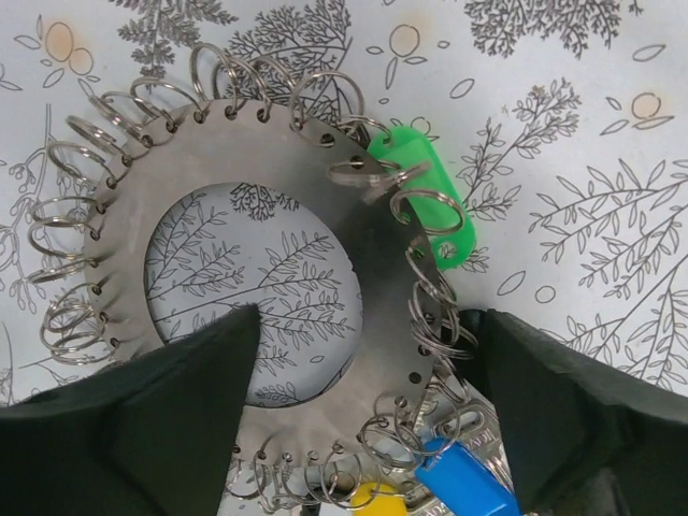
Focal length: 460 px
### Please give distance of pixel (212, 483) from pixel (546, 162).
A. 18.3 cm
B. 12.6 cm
B

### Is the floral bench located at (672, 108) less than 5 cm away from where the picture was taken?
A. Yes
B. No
B

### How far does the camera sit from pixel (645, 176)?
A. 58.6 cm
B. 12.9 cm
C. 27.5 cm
B

